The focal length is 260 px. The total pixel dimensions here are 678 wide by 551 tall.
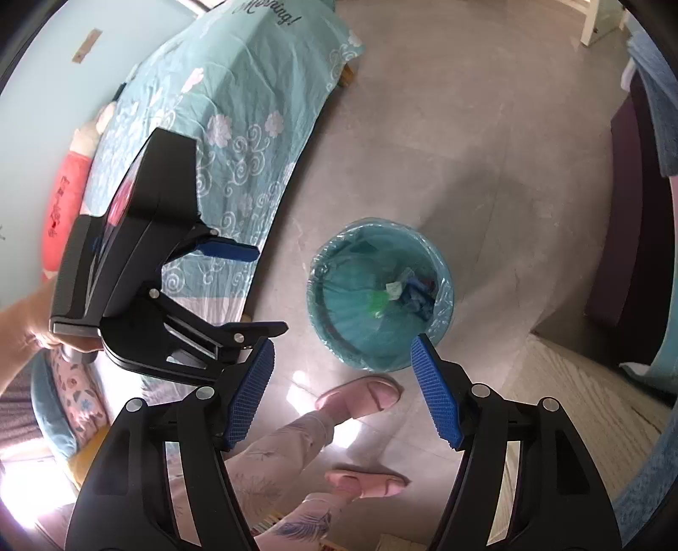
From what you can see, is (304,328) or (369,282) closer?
(369,282)

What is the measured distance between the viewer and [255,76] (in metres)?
0.418

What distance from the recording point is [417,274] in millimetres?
581

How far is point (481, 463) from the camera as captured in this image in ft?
0.155

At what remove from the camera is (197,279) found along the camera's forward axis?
0.526 meters

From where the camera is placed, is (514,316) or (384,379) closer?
(514,316)

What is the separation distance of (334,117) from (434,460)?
3.602 feet

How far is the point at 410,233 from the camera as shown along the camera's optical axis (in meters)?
0.382

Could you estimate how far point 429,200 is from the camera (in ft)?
2.034

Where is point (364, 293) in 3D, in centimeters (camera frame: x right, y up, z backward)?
(5.0, -3.9, -59.7)

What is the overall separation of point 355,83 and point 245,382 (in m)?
0.935

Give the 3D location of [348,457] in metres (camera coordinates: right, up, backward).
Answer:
(0.020, -0.578, -0.687)

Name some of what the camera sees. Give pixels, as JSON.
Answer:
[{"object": "dark bench", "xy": [623, 237]}]

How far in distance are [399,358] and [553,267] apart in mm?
469

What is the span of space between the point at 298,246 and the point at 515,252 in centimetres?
59.9

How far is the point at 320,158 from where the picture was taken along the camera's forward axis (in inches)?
29.14

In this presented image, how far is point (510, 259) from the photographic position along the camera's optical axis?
538 mm

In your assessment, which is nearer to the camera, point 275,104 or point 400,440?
point 275,104
